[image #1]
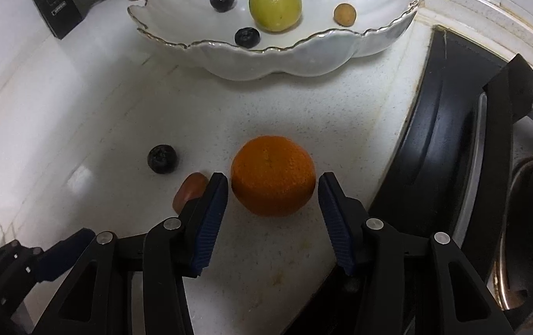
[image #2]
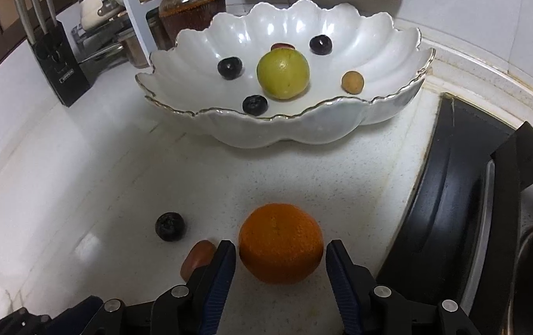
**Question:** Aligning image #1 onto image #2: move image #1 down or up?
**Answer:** down

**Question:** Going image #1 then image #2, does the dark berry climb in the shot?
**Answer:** no

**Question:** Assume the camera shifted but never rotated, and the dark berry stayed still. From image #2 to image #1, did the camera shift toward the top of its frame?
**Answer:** no

